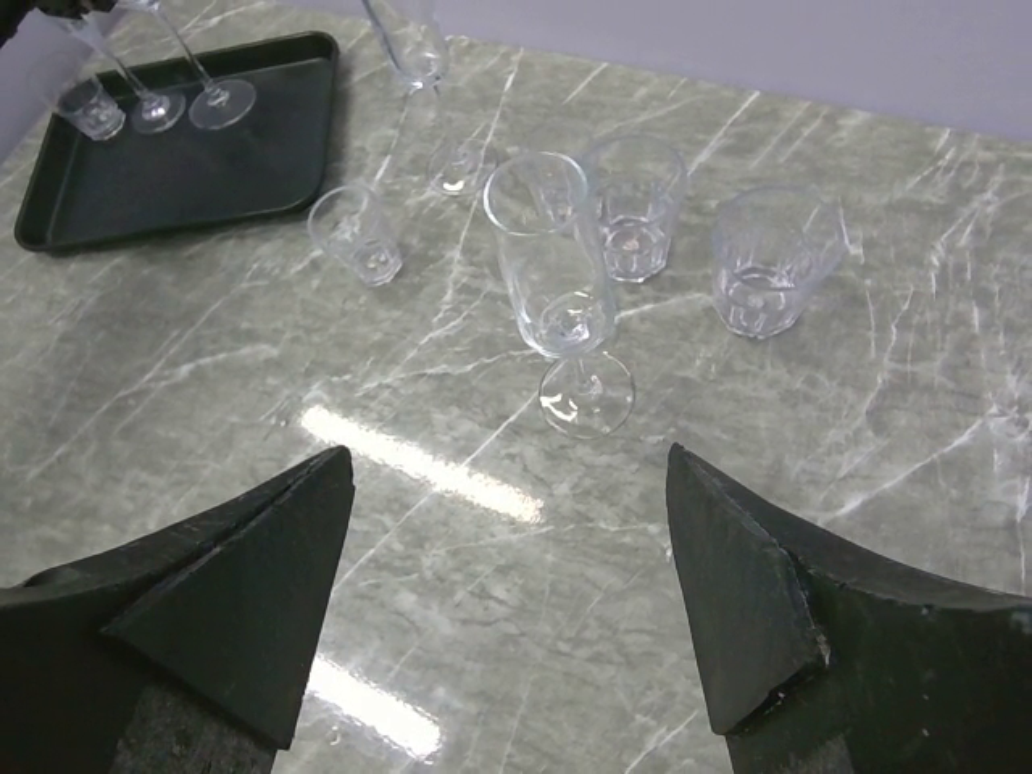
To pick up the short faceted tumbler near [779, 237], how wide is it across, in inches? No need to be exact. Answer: roughly 4 inches
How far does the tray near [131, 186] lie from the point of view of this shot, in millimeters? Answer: roughly 677 millimeters
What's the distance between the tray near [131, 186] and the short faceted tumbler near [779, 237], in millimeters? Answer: roughly 660 millimeters
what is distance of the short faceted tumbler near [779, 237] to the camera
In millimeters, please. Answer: roughly 512 millimeters
